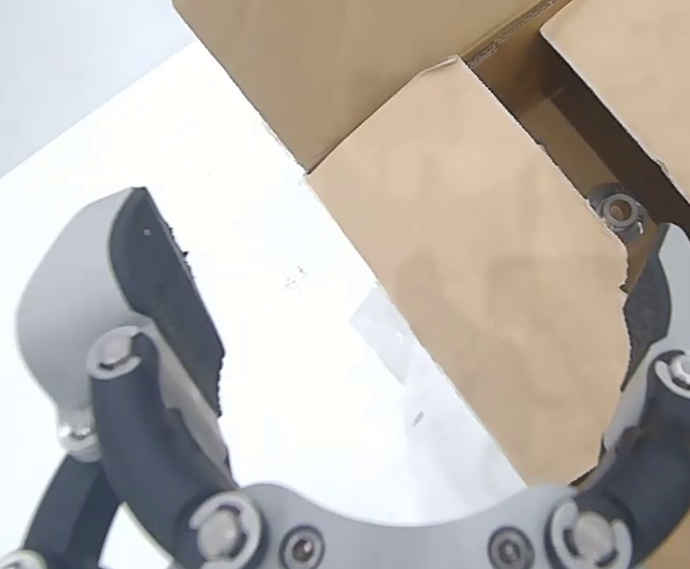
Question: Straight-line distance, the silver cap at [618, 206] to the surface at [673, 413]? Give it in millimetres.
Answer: 389 millimetres

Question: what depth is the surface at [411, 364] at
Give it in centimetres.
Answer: 45 centimetres

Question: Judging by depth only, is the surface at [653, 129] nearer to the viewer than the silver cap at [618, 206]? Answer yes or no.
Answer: yes

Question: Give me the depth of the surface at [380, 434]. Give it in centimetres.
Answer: 45 centimetres

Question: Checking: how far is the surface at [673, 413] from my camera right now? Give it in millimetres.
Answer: 75 millimetres

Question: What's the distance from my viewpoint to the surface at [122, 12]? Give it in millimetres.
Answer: 1274 millimetres

